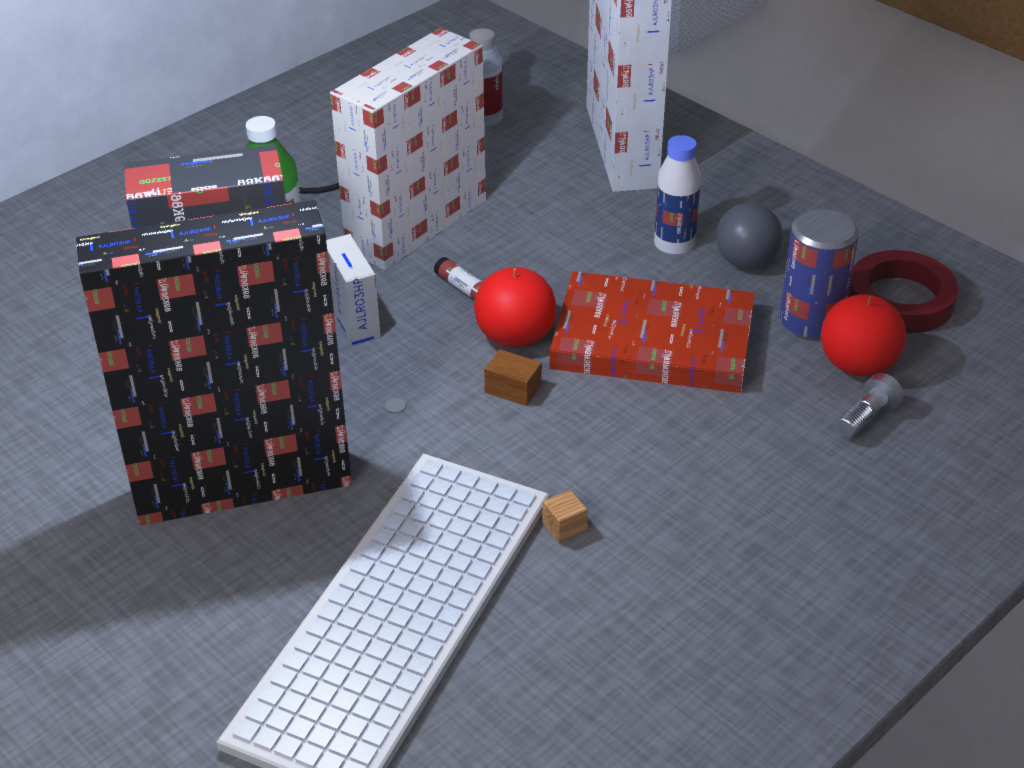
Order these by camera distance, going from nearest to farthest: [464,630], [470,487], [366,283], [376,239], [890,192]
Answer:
1. [464,630]
2. [470,487]
3. [366,283]
4. [376,239]
5. [890,192]

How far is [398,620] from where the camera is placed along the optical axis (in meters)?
1.318

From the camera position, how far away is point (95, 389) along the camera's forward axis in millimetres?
1566

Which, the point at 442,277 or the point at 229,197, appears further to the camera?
the point at 442,277

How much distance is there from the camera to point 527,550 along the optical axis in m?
1.399

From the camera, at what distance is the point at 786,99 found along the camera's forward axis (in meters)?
3.163

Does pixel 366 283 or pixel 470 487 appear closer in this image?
pixel 470 487

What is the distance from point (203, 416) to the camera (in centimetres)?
136.0

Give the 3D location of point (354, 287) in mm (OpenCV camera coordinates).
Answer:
(-158, -97, 1567)

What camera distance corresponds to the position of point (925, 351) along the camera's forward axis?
63.01 inches

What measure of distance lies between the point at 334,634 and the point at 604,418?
369 mm

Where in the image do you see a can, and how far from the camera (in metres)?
(817, 269), 1.553 metres

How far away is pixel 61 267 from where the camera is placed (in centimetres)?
171.7

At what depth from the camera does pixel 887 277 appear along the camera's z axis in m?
1.691

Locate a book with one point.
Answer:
(653, 331)

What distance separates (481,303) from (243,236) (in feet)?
1.184

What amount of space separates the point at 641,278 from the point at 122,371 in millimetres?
615

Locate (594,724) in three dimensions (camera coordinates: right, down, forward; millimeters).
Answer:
(66, 273, 1258)

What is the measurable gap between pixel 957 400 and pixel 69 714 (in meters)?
0.880
